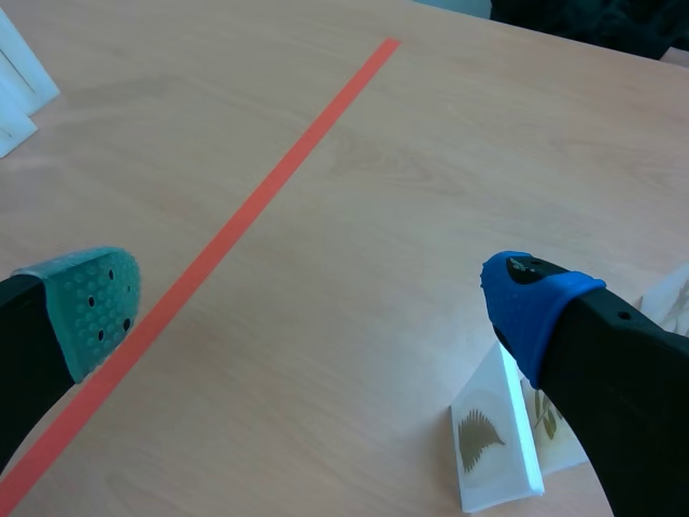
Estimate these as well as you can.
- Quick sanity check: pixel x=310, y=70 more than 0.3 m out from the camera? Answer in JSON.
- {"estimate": true}
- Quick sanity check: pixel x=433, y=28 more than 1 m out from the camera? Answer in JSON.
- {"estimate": false}
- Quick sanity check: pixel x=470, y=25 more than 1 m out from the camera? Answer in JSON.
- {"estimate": false}
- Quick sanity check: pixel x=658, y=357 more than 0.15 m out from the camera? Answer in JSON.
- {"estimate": false}
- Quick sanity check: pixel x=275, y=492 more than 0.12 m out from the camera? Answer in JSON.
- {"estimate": true}
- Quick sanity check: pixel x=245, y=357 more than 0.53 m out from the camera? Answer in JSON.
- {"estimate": false}
